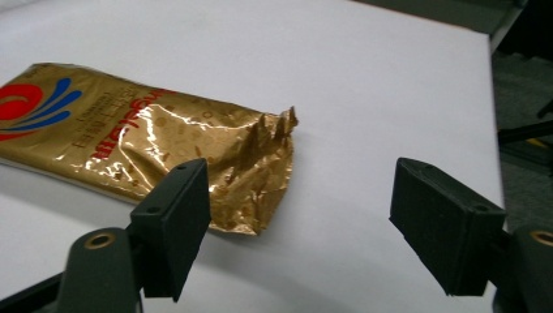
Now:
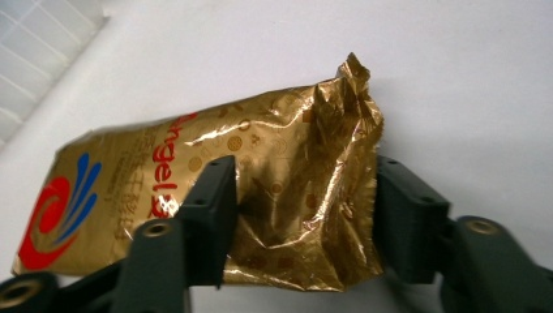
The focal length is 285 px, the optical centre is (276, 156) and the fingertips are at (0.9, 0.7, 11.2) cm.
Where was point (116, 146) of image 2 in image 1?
[101, 85]
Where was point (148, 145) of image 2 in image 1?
[129, 95]
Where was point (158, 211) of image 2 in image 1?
[113, 135]
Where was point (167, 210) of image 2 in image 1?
[120, 138]
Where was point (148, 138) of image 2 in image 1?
[131, 91]
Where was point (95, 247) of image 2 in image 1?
[49, 144]
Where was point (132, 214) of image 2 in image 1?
[95, 134]
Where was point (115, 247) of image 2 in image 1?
[69, 149]
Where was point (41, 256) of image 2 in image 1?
out of view
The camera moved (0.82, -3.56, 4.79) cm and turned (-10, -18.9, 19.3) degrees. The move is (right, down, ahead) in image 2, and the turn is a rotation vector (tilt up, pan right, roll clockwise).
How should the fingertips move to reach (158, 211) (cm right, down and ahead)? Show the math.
In image 1: (113, 135)
Lens distortion: small
Corrected for the turn = (113, 135) rotated by (10, 18.9, -19.3) degrees = (213, 125)
Parallax in y = 125 - 211 = -86 px
Pixels from centre = 125 - 156 = -31 px
Depth = (focal length · move down - pixels from centre · move ahead) / parallax = (285 · (-3.56) - (-31) · 4.79) / (-86) = (-1014.6 - (-148.49)) / (-86) = -866.11 / (-86) = 10.1 cm
Right of the camera = (x - centre x) · depth / focal length = (158 - 276) · 10.1 / 285 = -4.2 cm
Down from the camera = (y - centre y) · depth / focal length = (211 - 156) · 10.1 / 285 = 1.9 cm
From the fingertips = (right, down, depth) - fingertips = (-4.2, 1.9, 10.1) - (0.9, 0.7, 11.2) = (-5.1, 1.2, -1.1) cm
Would closing now pinch that exact spot? no
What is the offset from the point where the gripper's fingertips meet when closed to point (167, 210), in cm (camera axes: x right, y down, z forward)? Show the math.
In image 1: (120, 138)
Lens distortion: small
Corrected for the turn = (120, 138) rotated by (10, 18.9, -19.3) degrees = (219, 126)
Parallax in y = 126 - 210 = -84 px
Pixels from centre = 126 - 156 = -30 px
Depth = (focal length · move down - pixels from centre · move ahead) / parallax = (285 · (-3.56) - (-30) · 4.79) / (-84) = (-1014.6 - (-143.7)) / (-84) = -870.9 / (-84) = 10.4 cm
Right of the camera = (x - centre x) · depth / focal length = (167 - 276) · 10.4 / 285 = -4.0 cm
Down from the camera = (y - centre y) · depth / focal length = (210 - 156) · 10.4 / 285 = 2.0 cm
From the fingertips = (right, down, depth) - fingertips = (-4.0, 2.0, 10.4) - (0.9, 0.7, 11.2) = (-4.9, 1.3, -0.8) cm
Would closing now pinch that exact spot? maybe
